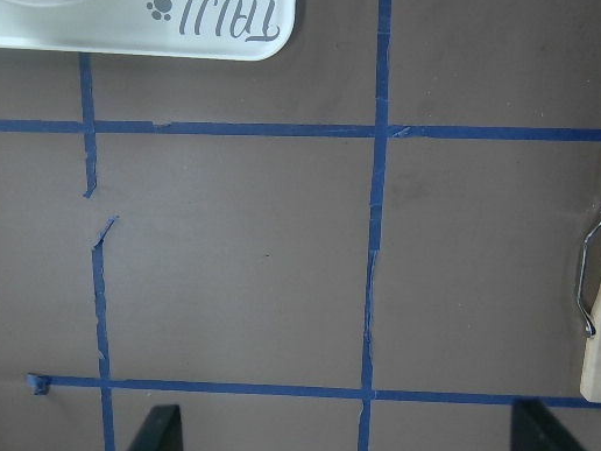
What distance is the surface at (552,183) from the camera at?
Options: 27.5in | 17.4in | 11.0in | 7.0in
17.4in
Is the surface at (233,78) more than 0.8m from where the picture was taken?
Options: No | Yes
No
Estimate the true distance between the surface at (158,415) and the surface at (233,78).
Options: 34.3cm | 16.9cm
34.3cm
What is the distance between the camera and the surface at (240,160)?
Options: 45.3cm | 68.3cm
45.3cm
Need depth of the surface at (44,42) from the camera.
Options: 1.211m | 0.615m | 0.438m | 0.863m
0.438m
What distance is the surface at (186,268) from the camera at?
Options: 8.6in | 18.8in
18.8in
